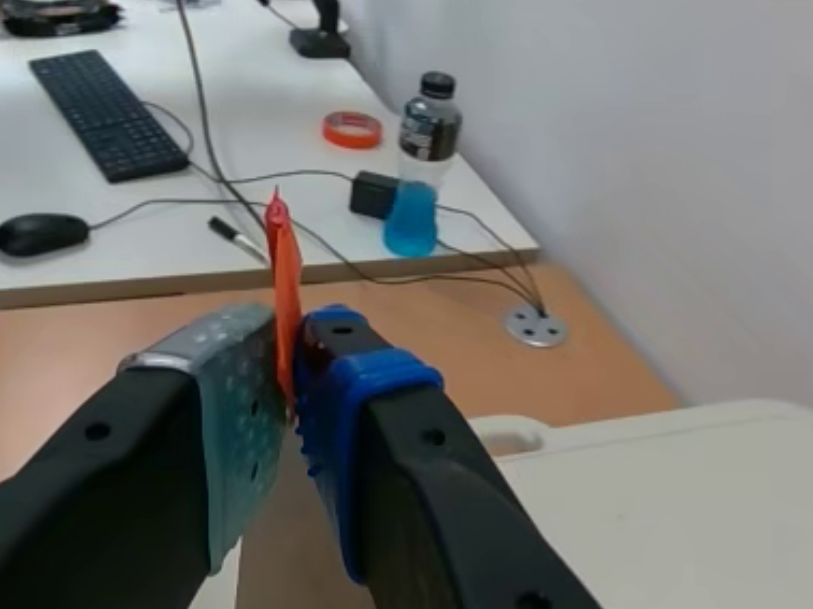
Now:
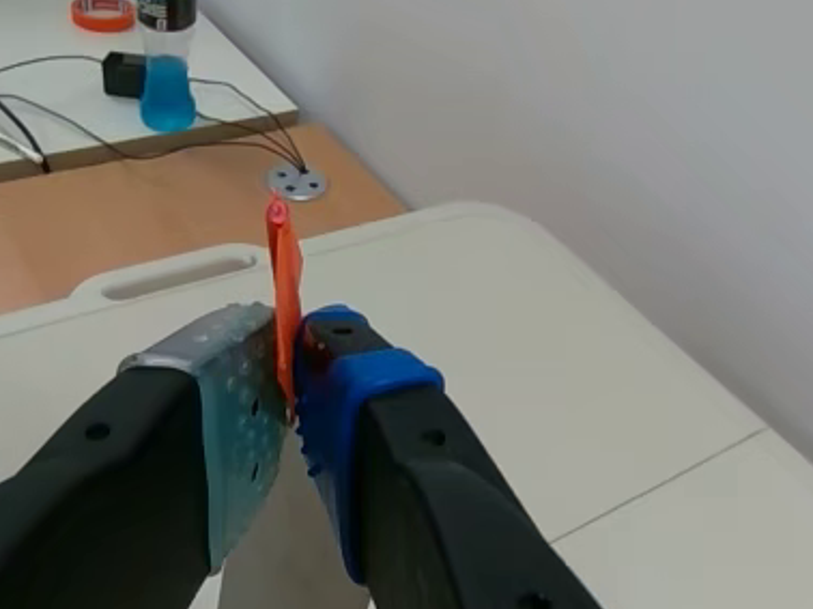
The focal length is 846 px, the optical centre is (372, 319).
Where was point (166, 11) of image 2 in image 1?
[430, 142]
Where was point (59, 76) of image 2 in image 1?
[310, 190]
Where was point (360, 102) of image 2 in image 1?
[612, 251]
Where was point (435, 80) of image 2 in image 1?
[708, 243]
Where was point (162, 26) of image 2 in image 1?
[423, 156]
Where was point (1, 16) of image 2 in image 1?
[258, 124]
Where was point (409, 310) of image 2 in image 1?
[714, 527]
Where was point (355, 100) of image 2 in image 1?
[607, 248]
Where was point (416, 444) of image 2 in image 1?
on the gripper
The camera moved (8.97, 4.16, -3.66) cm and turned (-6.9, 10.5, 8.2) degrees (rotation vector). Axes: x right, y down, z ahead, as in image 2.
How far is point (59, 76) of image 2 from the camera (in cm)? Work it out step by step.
Match in image 1: (310, 190)
Lens distortion: small
Without the rotation = (310, 190) rotated by (6.9, -10.5, -8.2) degrees = (120, 100)
Parallax in x = 120 - 59 = 61 px
Pixels from centre = 120 - 372 = -252 px
Depth = (focal length × move right - pixels from centre × move ahead) / parallax = (846 × 8.97 - (-252) × (-3.66)) / 61 = (7588.62 - 922.32) / 61 = 6666.3 / 61 = 109.3 cm
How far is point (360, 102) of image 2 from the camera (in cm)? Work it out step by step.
Match in image 1: (612, 251)
Lens distortion: small
Without the rotation = (612, 251) rotated by (6.9, -10.5, -8.2) degrees = (435, 129)
Parallax in x = 435 - 360 = 75 px
Pixels from centre = 435 - 372 = 63 px
Depth = (focal length × move right - pixels from centre × move ahead) / parallax = (846 × 8.97 - 63 × (-3.66)) / 75 = (7588.62 - (-230.58)) / 75 = 7819.2 / 75 = 104.3 cm
